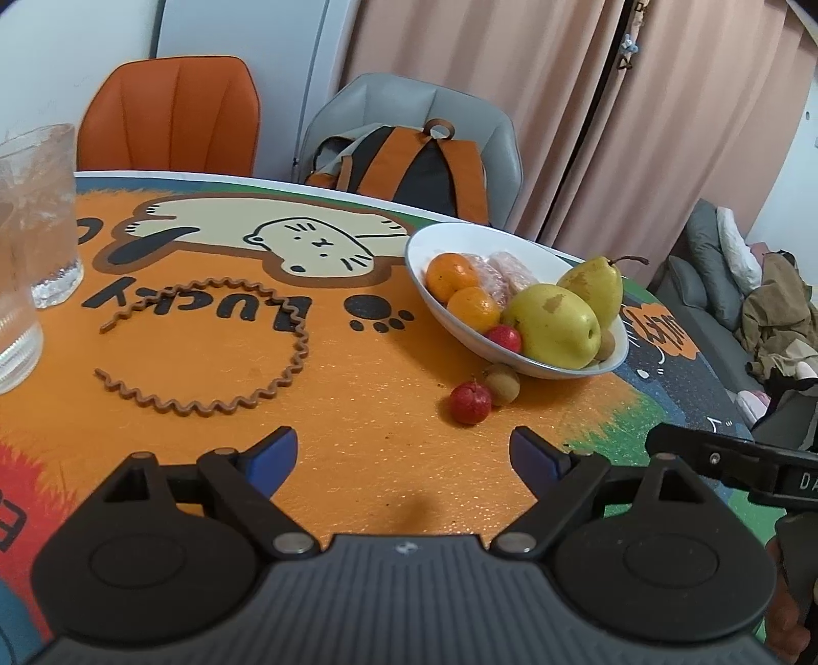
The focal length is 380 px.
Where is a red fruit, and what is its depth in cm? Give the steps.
Position in the image: (470, 400)
Edges: (470, 381), (470, 424)
Size in the image = 424 − 381 = 43 px
Actual size ≈ 2.6 cm
Depth = focal length × actual size / size in the image = 380 × 2.6 / 43 = 23.0 cm
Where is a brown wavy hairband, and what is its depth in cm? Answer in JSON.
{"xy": [302, 338], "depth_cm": 24.2}
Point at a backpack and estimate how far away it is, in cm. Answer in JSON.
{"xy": [424, 169], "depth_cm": 68.2}
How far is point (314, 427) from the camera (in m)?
0.199
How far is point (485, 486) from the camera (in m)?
0.199
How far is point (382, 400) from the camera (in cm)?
22.7
